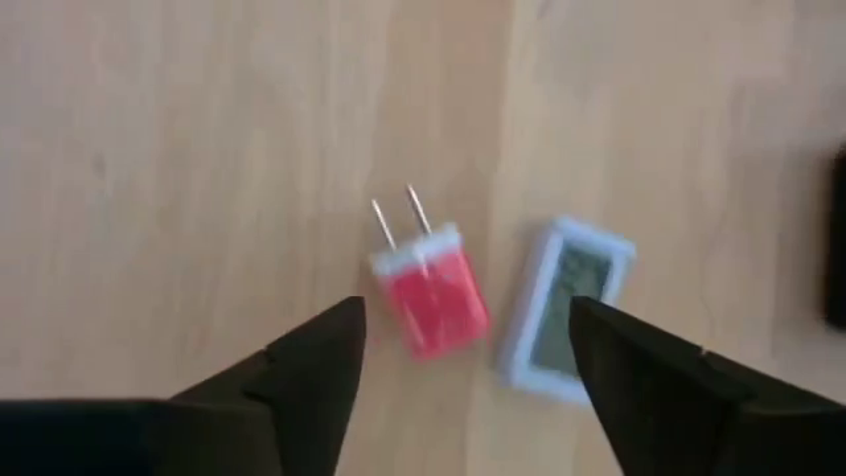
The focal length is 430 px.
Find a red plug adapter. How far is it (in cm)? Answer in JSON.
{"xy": [434, 294], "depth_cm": 12.7}
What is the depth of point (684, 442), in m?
0.066
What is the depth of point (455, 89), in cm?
16.1
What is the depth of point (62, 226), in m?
0.130
